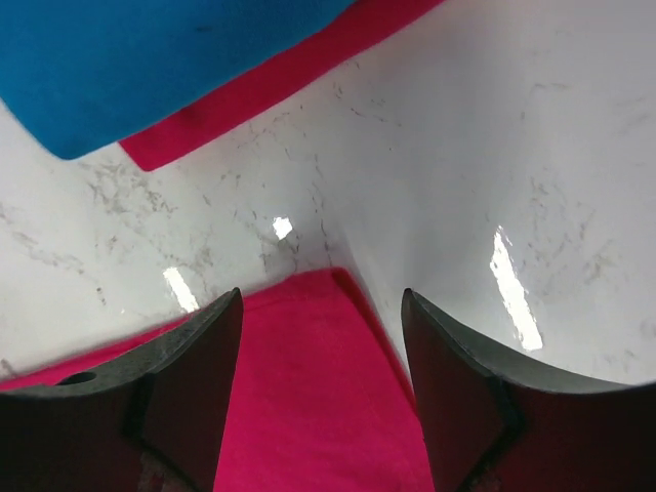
Depth-wise, of the spot at x=540, y=130 and the spot at x=47, y=280, the nearer is the spot at x=540, y=130.
The spot at x=186, y=33 lies at roughly 0.09 meters from the camera.
The photo places the spot at x=401, y=382 at a depth of 0.17 meters.
Looking through the camera, the spot at x=405, y=88 is about 0.13 meters away.
Between the spot at x=405, y=88 and the spot at x=540, y=130, the distance is 0.05 meters.
A straight line from the spot at x=401, y=382 to the spot at x=401, y=256 would be 0.05 meters long.
The Euclidean distance from the spot at x=47, y=280 to the spot at x=186, y=33 measures 0.17 meters.
